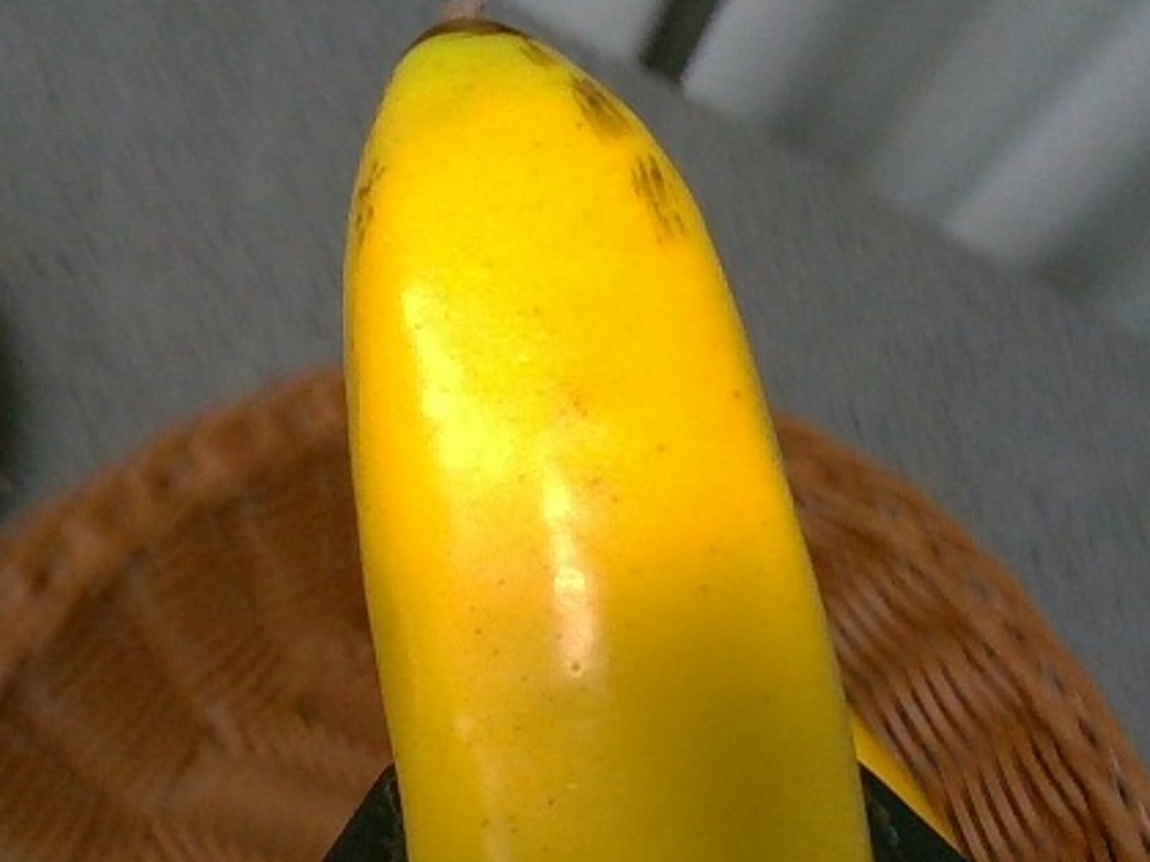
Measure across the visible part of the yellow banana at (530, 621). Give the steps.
True size ≈ 3.4 cm
Edges: (375, 639), (817, 590)
Size in the image = √((817 − 375)² + (639 − 590)²) = 445 px
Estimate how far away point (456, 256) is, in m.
0.084
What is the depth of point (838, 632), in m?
0.261
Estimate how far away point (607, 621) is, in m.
0.074
